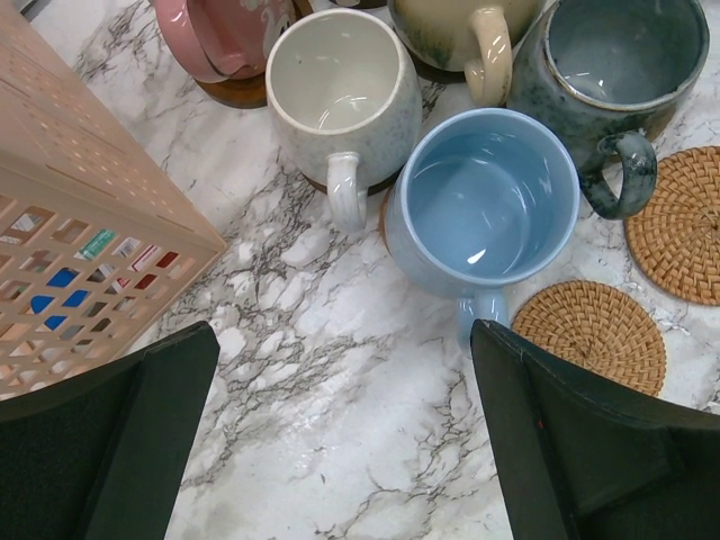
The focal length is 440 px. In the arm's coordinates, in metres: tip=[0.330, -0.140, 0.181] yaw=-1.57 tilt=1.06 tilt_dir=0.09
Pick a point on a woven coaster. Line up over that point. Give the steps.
Woven coaster: at (588, 323)
Going straight down, the gripper lands at: (388, 344)
Error right in the image ~ 0.133 m
Error up in the image ~ 0.012 m
Image right, in the arm's axes = (cos(yaw), sin(yaw)) = (cos(-1.57), sin(-1.57)) = (0.001, -1.000)
Image up, in the arm's axes = (-sin(yaw), cos(yaw)) = (1.000, 0.001)
Move = error right * image right + error up * image up = 0.133 * (0.001, -1.000) + 0.012 * (1.000, 0.001) = (0.012, -0.133) m
Goal = tip + move = (0.330, -0.140) + (0.012, -0.133) = (0.342, -0.273) m
Distance to move = sqrt(0.012**2 + (-0.133)**2) = 0.134 m
Lined up before the move (within 0.02 m)? 0.134 >= 0.02, so no
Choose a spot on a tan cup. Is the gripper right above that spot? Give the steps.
Tan cup: at (468, 36)
Going straight down, the gripper lands at: (388, 344)
Error right in the image ~ 0.057 m
Error up in the image ~ 0.175 m
Image right, in the arm's axes = (cos(yaw), sin(yaw)) = (cos(-1.57), sin(-1.57)) = (0.001, -1.000)
Image up, in the arm's axes = (-sin(yaw), cos(yaw)) = (1.000, 0.001)
Move = error right * image right + error up * image up = 0.057 * (0.001, -1.000) + 0.175 * (1.000, 0.001) = (0.175, -0.057) m
Goal = tip + move = (0.330, -0.140) + (0.175, -0.057) = (0.505, -0.197) m
Distance to move = sqrt(0.175**2 + (-0.057)**2) = 0.184 m
Lined up (within 0.02 m)? 0.184 >= 0.02, so no
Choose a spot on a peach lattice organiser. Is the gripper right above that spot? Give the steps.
Peach lattice organiser: at (104, 242)
Going straight down, the gripper lands at: (388, 344)
Error right in the image ~ -0.144 m
Error up in the image ~ 0.052 m
Image right, in the arm's axes = (cos(yaw), sin(yaw)) = (cos(-1.57), sin(-1.57)) = (0.001, -1.000)
Image up, in the arm's axes = (-sin(yaw), cos(yaw)) = (1.000, 0.001)
Move = error right * image right + error up * image up = -0.144 * (0.001, -1.000) + 0.052 * (1.000, 0.001) = (0.052, 0.144) m
Goal = tip + move = (0.330, -0.140) + (0.052, 0.144) = (0.382, 0.004) m
Distance to move = sqrt(0.052**2 + 0.144**2) = 0.153 m
Lined up (within 0.02 m)? 0.153 >= 0.02, so no
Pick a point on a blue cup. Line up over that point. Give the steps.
Blue cup: at (484, 205)
Going straight down, the gripper lands at: (388, 344)
Error right in the image ~ 0.069 m
Error up in the image ~ 0.092 m
Image right, in the arm's axes = (cos(yaw), sin(yaw)) = (cos(-1.57), sin(-1.57)) = (0.001, -1.000)
Image up, in the arm's axes = (-sin(yaw), cos(yaw)) = (1.000, 0.001)
Move = error right * image right + error up * image up = 0.069 * (0.001, -1.000) + 0.092 * (1.000, 0.001) = (0.092, -0.069) m
Goal = tip + move = (0.330, -0.140) + (0.092, -0.069) = (0.422, -0.209) m
Distance to move = sqrt(0.092**2 + (-0.069)**2) = 0.115 m
Lined up before the move (within 0.02 m)? 0.115 >= 0.02, so no
